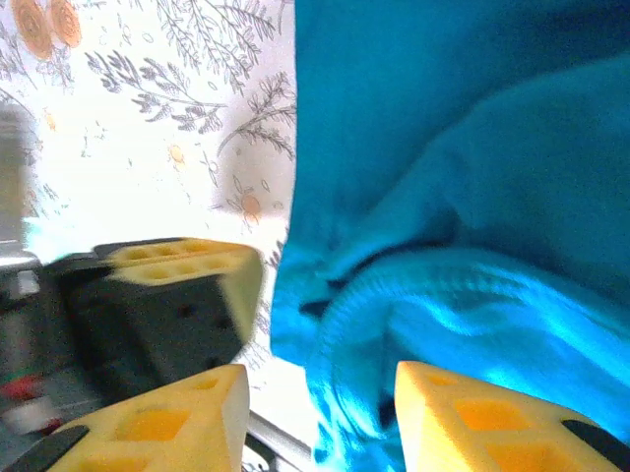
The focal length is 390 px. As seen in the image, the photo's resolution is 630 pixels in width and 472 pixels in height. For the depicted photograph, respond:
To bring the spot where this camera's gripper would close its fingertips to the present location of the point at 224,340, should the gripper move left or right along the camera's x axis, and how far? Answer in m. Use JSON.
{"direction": "left", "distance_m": 0.038}

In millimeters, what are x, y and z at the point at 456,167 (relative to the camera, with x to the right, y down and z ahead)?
(47, -23, 129)

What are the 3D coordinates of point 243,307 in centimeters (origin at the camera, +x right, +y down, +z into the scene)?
(-3.0, 2.9, 15.6)

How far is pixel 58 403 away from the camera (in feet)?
0.349

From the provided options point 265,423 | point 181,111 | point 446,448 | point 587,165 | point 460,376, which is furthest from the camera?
point 265,423

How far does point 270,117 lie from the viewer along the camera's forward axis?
178 millimetres

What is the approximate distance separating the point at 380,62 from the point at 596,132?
7.1 cm

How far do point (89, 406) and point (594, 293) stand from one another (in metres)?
0.158

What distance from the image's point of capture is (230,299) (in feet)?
0.490

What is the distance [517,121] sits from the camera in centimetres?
11.5

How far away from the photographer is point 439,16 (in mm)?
120

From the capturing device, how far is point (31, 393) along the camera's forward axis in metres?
0.105

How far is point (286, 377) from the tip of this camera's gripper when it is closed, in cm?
18.7

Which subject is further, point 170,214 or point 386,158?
point 170,214

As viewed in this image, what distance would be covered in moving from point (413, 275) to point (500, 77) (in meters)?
0.070

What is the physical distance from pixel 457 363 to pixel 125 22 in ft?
0.768

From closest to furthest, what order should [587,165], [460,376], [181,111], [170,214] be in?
[460,376] → [587,165] → [181,111] → [170,214]

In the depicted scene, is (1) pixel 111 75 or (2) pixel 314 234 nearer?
(2) pixel 314 234

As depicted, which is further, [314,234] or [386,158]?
[314,234]

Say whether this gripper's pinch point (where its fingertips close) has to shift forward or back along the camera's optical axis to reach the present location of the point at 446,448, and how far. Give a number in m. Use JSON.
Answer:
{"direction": "back", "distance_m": 0.033}

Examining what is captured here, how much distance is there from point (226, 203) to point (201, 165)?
0.025 metres

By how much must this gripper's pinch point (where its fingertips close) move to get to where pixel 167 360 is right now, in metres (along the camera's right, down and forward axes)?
(-0.055, 0.009, 0.043)

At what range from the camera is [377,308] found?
0.509 ft

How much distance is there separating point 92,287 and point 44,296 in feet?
0.047

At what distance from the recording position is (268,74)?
0.552 feet

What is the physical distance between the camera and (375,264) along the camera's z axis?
149 millimetres

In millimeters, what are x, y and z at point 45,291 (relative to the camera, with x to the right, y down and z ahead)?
(-95, 19, 132)
